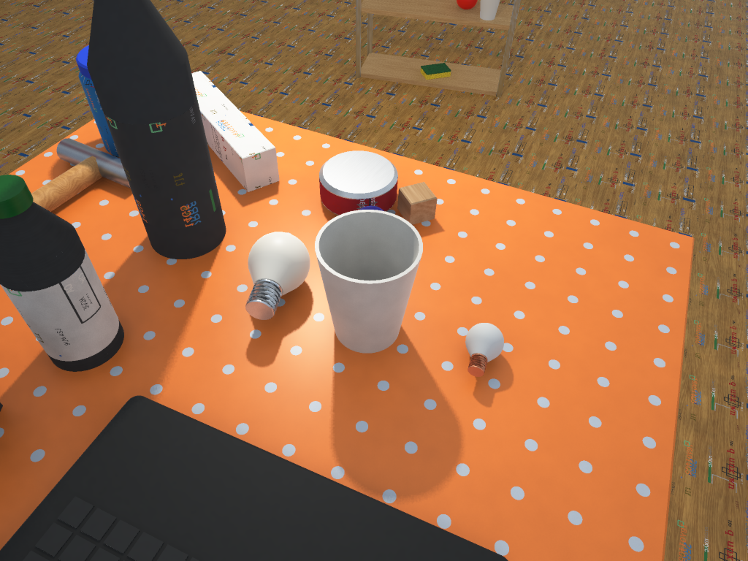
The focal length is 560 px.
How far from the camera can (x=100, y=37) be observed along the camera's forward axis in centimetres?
41.2

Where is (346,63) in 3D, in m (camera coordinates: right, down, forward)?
(-0.111, -0.879, 2.282)

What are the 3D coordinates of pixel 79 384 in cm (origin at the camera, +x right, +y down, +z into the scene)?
(-23.8, 8.4, 45.6)

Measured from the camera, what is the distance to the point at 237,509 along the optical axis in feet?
1.24

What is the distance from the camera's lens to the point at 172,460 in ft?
1.32

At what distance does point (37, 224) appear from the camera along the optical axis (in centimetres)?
38.1

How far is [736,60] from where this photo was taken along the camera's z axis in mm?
2383

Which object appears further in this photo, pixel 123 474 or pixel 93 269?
pixel 93 269

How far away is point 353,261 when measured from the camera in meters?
0.49

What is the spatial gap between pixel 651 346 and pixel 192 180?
43.2 cm

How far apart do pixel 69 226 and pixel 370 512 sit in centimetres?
29.4

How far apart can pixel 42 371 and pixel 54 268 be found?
122mm

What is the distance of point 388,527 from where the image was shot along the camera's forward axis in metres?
0.37

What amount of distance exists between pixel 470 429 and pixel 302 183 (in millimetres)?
345

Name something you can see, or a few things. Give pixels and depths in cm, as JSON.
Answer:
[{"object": "box", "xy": [235, 137], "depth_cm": 62.5}, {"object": "bottle", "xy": [54, 283], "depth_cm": 39.7}]

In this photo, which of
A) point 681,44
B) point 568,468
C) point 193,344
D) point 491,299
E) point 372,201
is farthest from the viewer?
point 681,44

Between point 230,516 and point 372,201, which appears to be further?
point 372,201

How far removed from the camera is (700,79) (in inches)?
88.74
